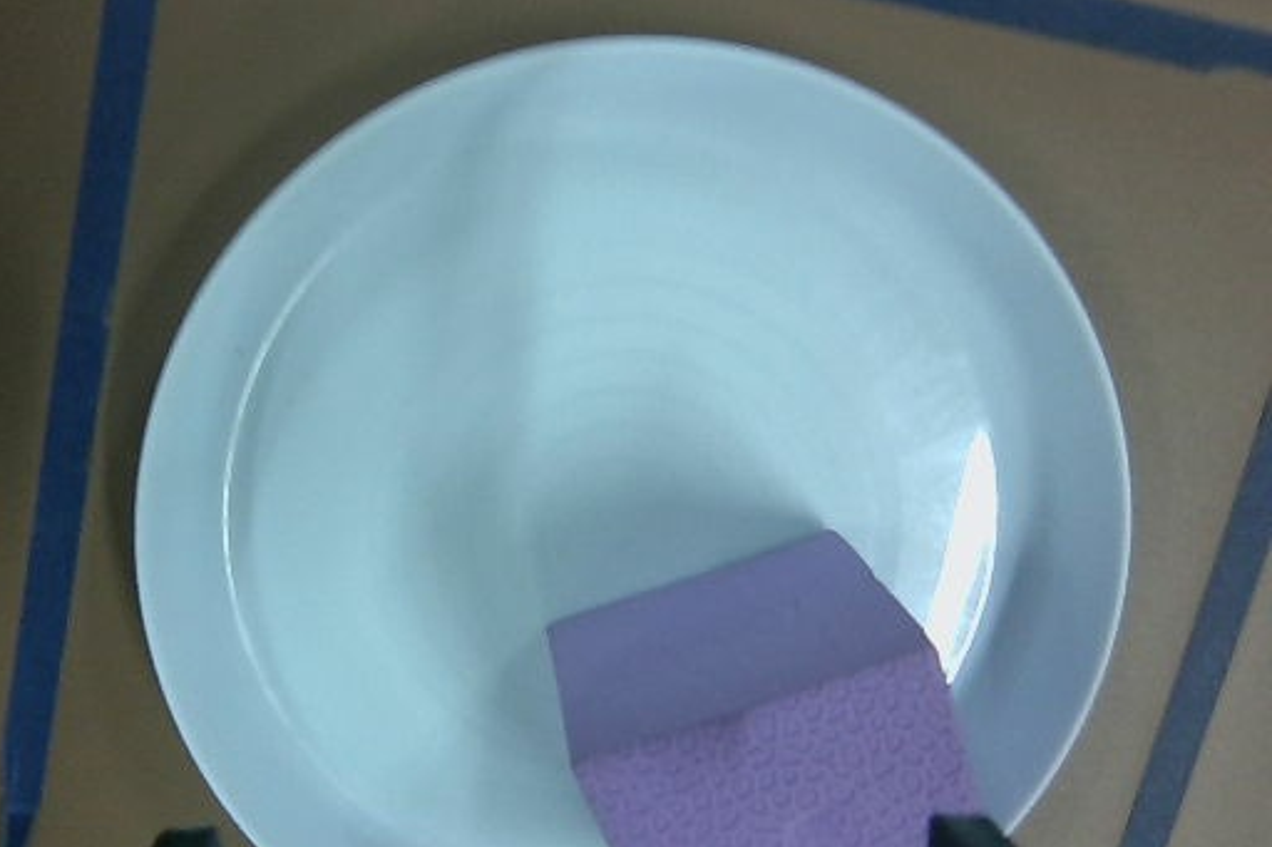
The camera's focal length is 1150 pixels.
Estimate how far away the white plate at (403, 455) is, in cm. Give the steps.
True span: about 19.3 cm
Edge pixels: (182, 732), (1065, 275)
Span in pixels = sqrt((1065 - 182)^2 + (732 - 275)^2) = 994 px
Distance from the camera = focal length * true span / span in pixels = 1150 * 19.3 / 994 = 22.3 cm
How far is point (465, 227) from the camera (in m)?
0.223
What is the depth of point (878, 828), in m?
0.185
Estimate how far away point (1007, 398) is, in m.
0.228
